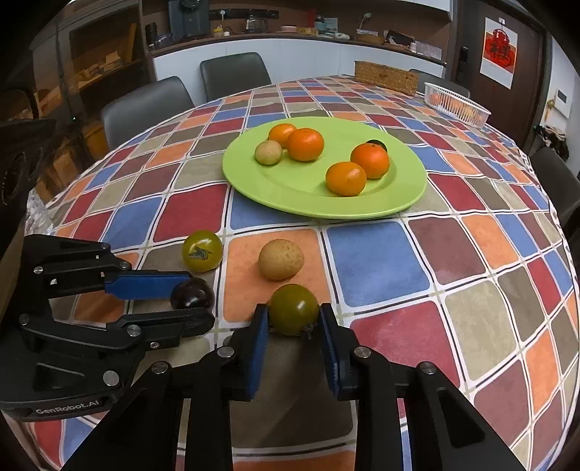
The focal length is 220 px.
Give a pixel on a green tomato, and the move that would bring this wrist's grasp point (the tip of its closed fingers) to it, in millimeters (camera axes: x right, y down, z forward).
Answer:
[202, 251], offset (-59, -36, 6)

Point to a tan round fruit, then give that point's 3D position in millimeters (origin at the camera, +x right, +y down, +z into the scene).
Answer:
(281, 259), at (-7, 6, 132)

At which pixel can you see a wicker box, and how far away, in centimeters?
[386,77], 60.9 centimeters

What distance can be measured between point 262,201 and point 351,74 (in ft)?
6.644

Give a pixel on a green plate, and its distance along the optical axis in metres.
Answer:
(308, 196), 0.178 metres

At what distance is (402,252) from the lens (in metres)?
0.159

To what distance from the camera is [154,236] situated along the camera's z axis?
173mm

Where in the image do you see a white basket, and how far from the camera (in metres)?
(456, 103), 0.435 metres

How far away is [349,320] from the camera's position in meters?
0.127

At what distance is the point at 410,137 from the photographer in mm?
305

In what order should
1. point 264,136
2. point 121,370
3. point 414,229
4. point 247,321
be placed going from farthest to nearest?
point 264,136 → point 414,229 → point 247,321 → point 121,370

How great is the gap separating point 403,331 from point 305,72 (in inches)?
67.55

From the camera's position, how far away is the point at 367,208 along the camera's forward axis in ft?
0.529

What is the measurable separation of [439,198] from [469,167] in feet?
0.525

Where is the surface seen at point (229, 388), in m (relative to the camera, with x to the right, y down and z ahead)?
(-0.022, 0.048, 0.064)

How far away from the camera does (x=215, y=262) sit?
14.1 centimetres

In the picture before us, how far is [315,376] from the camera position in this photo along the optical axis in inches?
4.23

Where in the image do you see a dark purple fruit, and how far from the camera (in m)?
[192, 294], 0.117 m

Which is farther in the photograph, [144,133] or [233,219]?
[144,133]

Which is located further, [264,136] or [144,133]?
[144,133]

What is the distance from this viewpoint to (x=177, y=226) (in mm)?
179

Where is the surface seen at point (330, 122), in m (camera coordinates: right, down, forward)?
(0.053, -0.182, 0.280)

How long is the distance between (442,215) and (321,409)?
0.201m
